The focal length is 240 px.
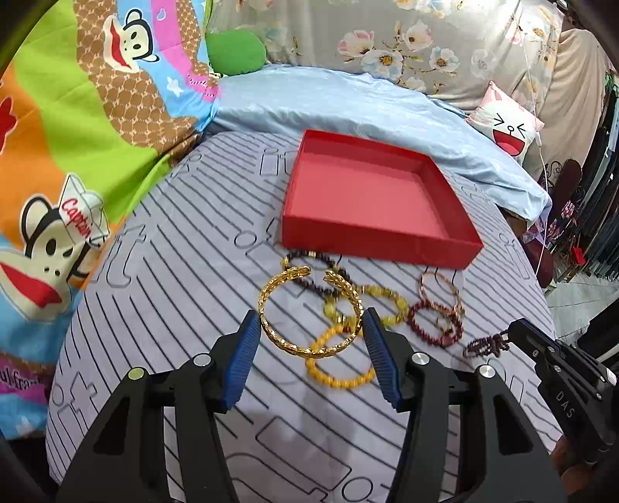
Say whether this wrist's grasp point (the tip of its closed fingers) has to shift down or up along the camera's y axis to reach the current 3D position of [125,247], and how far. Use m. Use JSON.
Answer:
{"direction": "up", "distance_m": 0.040}

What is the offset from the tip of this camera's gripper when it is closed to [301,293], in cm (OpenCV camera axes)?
(-0.8, 0.7, 10.0)

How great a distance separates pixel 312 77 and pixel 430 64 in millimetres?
671

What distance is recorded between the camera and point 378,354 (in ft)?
0.28

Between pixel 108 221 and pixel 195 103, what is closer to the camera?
pixel 108 221

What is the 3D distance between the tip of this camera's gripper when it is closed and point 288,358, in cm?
8.2

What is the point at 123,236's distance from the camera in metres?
0.24

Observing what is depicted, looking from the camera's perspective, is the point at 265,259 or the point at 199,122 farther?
the point at 199,122

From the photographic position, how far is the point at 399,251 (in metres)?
0.25

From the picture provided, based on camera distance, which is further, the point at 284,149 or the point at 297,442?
the point at 284,149

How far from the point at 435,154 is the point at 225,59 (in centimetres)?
94.2

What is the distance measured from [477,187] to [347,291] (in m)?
0.53

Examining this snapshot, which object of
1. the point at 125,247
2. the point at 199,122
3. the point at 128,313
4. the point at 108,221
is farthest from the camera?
the point at 199,122

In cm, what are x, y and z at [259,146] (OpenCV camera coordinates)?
(-9.7, -20.5, 42.5)

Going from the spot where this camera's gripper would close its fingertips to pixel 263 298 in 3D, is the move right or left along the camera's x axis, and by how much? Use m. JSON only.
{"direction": "left", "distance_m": 0.027}

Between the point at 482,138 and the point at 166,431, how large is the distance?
1301mm

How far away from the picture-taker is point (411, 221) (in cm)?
32.2

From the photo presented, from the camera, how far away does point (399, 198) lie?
359 mm

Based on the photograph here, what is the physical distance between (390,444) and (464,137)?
94.2 centimetres

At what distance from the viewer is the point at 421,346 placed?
20.4cm

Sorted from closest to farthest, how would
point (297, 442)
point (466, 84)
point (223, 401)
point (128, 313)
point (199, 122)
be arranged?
point (223, 401) < point (297, 442) < point (128, 313) < point (199, 122) < point (466, 84)

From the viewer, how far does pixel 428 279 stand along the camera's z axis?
0.26 meters

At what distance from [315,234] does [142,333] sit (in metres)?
0.20

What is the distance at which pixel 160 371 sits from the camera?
158mm

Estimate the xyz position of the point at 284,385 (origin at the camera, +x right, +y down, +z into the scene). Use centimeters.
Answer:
(-2.1, 10.9, 17.2)

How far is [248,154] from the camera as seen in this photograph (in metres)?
0.40

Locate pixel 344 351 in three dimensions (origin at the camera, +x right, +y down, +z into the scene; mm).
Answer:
(31, 89, 197)
